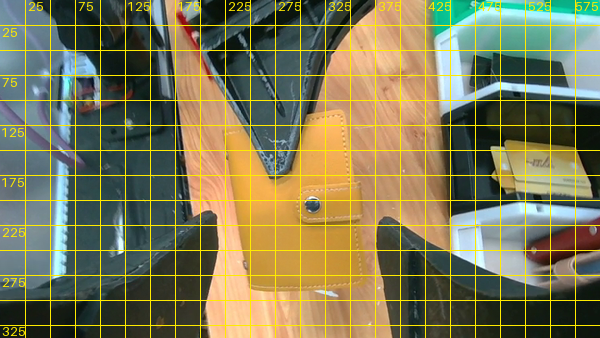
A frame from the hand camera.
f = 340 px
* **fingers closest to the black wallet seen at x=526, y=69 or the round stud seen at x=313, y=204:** round stud
